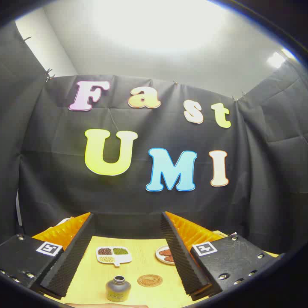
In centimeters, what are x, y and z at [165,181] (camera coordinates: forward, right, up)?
(82.5, 7.1, -18.7)

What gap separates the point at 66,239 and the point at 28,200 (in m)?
0.909

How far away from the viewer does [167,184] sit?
2.701 feet

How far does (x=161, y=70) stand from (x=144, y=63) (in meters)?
0.301

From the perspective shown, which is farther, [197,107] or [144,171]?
[197,107]

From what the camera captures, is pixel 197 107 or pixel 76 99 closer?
pixel 76 99

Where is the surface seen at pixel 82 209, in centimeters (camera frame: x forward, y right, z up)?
(67.0, -40.0, -36.8)

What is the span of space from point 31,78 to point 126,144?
1003mm

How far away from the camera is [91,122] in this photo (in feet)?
2.643

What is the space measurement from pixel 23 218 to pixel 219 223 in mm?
1432

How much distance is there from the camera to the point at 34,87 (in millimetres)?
672

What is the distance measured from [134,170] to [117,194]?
18.7 centimetres

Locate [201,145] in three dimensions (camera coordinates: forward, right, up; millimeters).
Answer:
(963, 340, 69)

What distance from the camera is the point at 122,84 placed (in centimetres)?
95.6

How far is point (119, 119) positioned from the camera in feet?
2.827

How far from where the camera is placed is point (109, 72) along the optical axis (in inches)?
76.73

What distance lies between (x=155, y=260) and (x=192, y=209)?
45.7 centimetres

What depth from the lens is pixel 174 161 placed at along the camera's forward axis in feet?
2.857

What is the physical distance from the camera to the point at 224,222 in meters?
0.886

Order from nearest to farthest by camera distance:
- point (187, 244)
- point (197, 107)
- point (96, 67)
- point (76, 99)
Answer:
point (187, 244) < point (76, 99) < point (197, 107) < point (96, 67)

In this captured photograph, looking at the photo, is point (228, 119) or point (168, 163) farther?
point (228, 119)

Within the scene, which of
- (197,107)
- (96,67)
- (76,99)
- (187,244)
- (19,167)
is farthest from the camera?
(96,67)

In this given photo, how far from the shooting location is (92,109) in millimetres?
835
